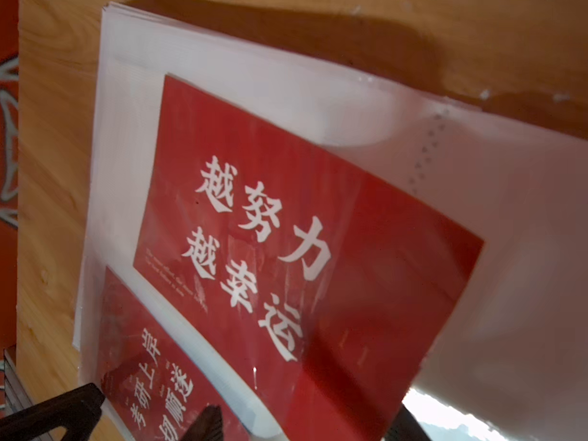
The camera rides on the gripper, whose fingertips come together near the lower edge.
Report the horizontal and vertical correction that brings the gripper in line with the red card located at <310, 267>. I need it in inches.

Right: 0.0 in; up: 1.2 in.

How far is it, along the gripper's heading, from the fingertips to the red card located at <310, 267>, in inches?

1.4 in.

